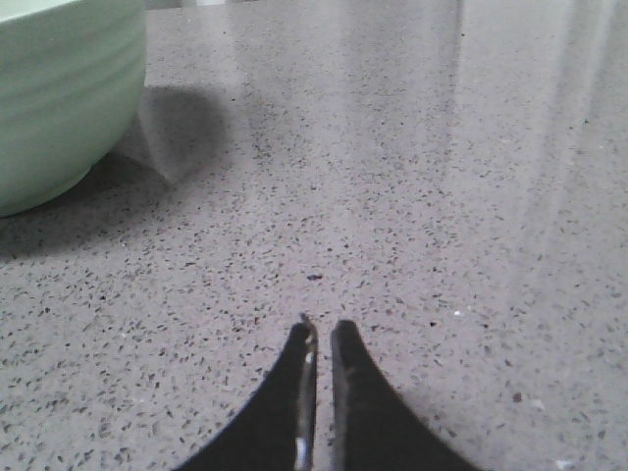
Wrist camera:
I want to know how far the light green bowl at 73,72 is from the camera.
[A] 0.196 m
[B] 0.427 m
A
